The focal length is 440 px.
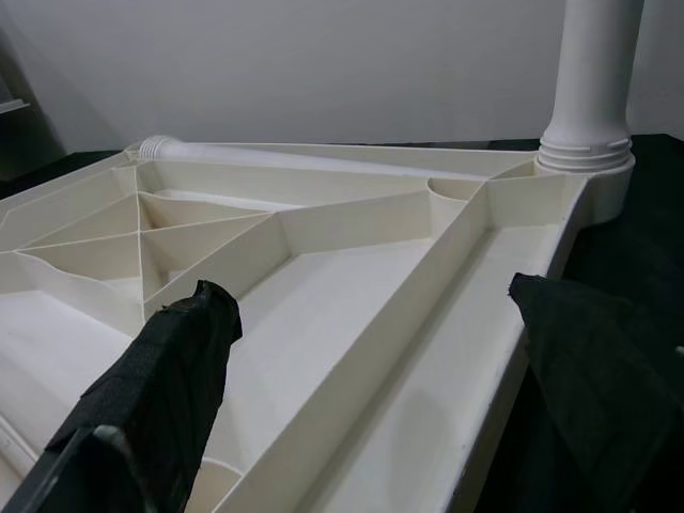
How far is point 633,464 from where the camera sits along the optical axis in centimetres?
6.5

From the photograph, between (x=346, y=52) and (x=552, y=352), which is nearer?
(x=552, y=352)

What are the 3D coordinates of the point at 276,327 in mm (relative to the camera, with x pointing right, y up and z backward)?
(-41, -39, -245)

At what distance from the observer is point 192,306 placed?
0.09 meters

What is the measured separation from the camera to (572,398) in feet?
0.26

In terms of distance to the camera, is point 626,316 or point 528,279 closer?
point 626,316

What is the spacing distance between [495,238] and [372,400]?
0.14 metres

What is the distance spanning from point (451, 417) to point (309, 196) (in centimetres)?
25.1

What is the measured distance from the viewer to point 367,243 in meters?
0.30

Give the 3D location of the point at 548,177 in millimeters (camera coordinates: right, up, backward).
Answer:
(122, 49, -271)

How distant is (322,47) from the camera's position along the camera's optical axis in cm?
51.1

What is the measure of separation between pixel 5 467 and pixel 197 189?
312 millimetres

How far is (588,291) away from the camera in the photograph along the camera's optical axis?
8.2 cm

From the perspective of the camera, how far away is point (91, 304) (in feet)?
0.92

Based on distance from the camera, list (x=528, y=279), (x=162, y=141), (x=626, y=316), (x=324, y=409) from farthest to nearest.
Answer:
1. (x=162, y=141)
2. (x=324, y=409)
3. (x=528, y=279)
4. (x=626, y=316)

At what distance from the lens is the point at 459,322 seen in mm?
215

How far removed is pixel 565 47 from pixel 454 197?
10.9cm

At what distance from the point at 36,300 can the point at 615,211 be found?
15.99 inches

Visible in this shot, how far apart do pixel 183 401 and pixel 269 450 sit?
71 mm

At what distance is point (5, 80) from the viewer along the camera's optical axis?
719 millimetres

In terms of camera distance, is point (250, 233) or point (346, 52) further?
point (346, 52)

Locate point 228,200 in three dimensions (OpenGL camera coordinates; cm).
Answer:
(-12.0, 5.6, -43.0)

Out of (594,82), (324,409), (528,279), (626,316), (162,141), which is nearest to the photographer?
(626,316)
